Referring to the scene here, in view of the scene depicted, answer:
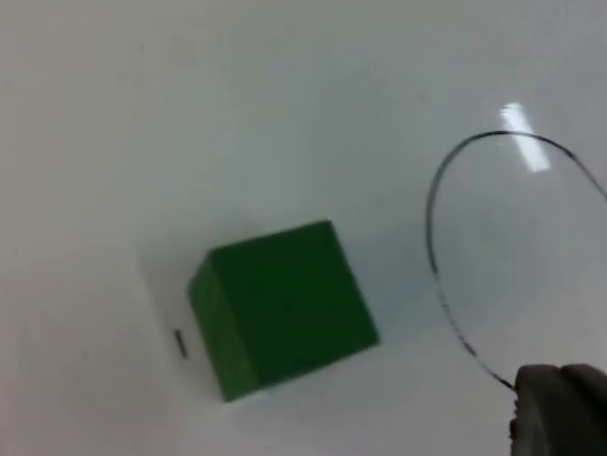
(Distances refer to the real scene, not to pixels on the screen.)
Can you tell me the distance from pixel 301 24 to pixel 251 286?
0.18m

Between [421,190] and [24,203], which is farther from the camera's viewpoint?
[421,190]

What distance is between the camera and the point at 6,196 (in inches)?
10.20

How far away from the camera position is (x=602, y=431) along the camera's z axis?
0.09m

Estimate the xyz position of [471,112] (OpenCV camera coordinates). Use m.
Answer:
(0.093, -0.064, 0.361)

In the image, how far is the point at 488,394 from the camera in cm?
29.4

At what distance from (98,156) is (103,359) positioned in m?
0.09

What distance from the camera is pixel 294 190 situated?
304 millimetres

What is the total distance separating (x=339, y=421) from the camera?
0.27 m

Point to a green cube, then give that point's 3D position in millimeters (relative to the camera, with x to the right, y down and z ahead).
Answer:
[278,308], at (-8, 27, 218)

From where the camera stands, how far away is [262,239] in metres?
0.23

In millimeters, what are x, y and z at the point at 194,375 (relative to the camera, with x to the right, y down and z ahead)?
(-43, 58, 255)

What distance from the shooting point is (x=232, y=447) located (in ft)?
0.82

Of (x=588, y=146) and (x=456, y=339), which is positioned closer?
(x=456, y=339)

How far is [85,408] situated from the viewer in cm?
23.8

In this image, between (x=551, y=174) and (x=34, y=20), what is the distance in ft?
0.90

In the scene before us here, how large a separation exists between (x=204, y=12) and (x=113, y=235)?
0.13 m

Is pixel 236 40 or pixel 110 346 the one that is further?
pixel 236 40
